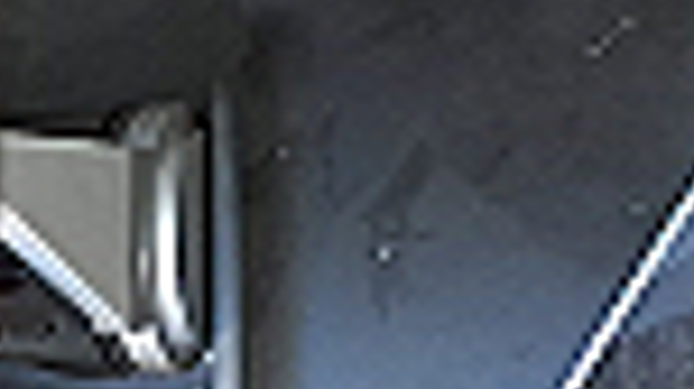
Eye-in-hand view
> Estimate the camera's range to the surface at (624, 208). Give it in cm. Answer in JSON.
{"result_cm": 39.0}
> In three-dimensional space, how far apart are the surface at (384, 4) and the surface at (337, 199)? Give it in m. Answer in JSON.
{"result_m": 0.102}
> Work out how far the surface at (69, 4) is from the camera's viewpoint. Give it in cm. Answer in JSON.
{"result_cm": 46.9}
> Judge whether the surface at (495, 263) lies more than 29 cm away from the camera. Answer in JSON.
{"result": true}
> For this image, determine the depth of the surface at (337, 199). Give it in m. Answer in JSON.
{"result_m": 0.405}
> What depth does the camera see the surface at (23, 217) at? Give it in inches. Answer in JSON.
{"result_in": 9.9}
